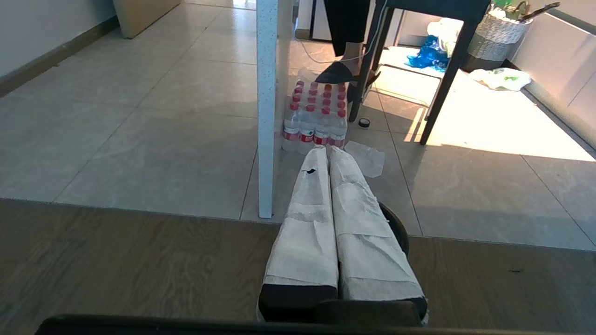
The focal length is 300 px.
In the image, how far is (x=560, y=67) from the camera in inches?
65.49

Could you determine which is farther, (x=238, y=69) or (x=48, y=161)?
(x=238, y=69)

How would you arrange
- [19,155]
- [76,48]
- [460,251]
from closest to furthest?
[460,251]
[19,155]
[76,48]

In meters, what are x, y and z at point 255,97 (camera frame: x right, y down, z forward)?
(-0.223, -0.409, 1.634)

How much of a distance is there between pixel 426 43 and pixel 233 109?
1535mm

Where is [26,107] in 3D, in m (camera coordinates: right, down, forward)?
(-1.242, -0.304, 1.390)

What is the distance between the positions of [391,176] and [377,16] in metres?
0.611

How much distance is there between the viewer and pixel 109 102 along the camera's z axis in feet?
4.839

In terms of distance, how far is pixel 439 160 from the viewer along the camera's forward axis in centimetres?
132.0

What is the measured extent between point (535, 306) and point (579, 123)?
1.236m

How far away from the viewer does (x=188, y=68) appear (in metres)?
1.841

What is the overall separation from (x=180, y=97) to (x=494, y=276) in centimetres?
154.6

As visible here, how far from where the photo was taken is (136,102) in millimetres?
1498

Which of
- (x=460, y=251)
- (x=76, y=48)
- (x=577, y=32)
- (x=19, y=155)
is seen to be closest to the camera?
(x=460, y=251)

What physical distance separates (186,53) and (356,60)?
4.055 feet

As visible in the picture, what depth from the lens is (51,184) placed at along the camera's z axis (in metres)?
1.046

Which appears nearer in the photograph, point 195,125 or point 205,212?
point 205,212

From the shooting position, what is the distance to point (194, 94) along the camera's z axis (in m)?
1.608

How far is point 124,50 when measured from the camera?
6.449ft

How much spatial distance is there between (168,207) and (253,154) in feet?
1.288

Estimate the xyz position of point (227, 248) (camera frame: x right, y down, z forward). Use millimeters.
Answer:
(-208, 229, 915)

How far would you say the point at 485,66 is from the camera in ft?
6.669

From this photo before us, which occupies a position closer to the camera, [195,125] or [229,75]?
[195,125]
